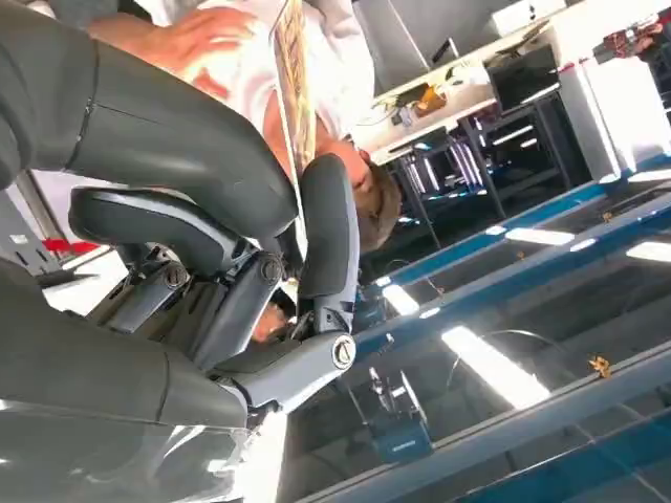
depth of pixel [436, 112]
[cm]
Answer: 276 centimeters
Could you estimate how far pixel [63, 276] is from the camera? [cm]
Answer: 127 centimeters
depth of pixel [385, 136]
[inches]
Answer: 112 inches
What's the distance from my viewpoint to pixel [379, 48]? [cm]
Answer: 257 centimeters
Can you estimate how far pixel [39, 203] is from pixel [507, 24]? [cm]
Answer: 250 centimeters
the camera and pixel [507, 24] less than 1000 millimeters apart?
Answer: no
